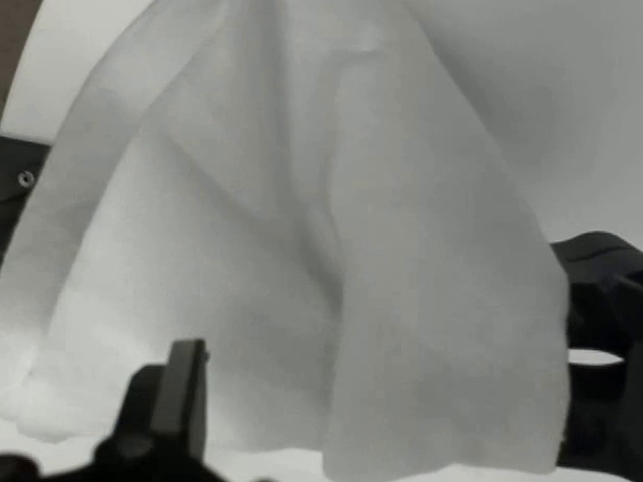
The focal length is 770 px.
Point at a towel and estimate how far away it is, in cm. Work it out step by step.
Pixel: (268, 219)
Endpoints: (48, 159), (549, 243)
Size in pixels = √((549 − 48)² + (243 − 159)²) = 508 px
Actual size ≈ 13.8 cm
Distance = focal length × actual size ÷ size in pixels = 770 × 13.8 ÷ 508 = 20.9 cm
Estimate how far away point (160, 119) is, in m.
0.19
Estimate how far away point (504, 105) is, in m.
0.40
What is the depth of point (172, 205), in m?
0.19
